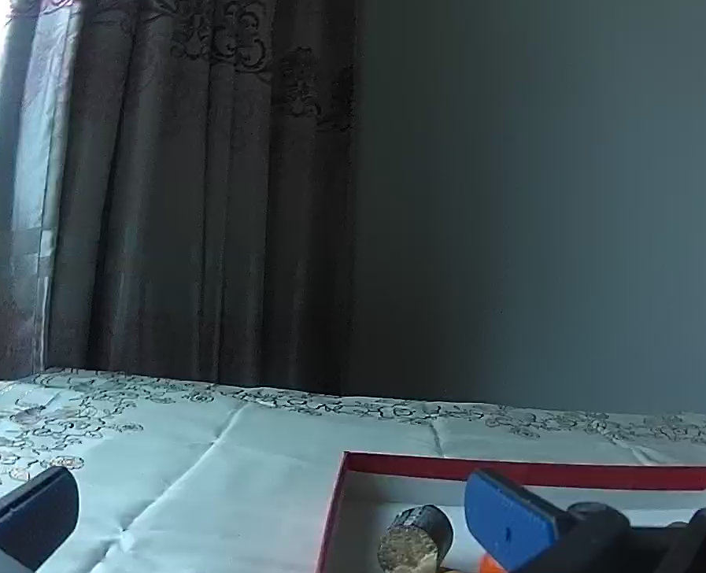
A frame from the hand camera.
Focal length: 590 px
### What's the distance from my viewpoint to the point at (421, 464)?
About 1.3 feet

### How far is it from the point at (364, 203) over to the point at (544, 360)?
About 1.9 feet

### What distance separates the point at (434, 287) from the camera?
About 4.5 feet

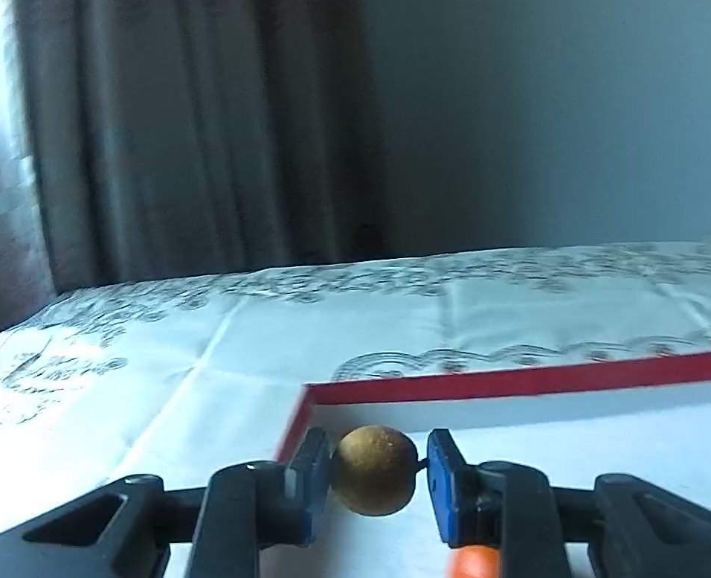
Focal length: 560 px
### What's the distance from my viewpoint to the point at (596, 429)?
About 0.9 feet

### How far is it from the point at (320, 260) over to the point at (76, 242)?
About 2.0 feet

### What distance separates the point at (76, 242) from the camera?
About 2.3 feet

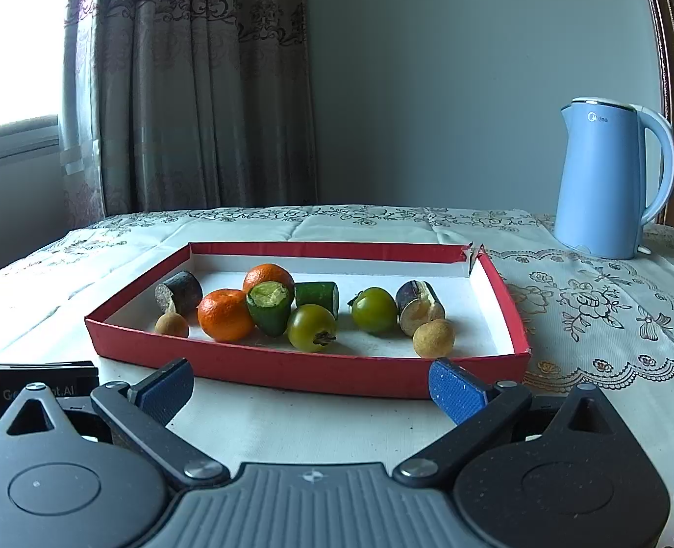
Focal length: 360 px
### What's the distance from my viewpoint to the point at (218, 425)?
About 0.6 feet

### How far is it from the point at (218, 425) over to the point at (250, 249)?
About 0.8 feet

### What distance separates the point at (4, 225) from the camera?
About 2.1 feet

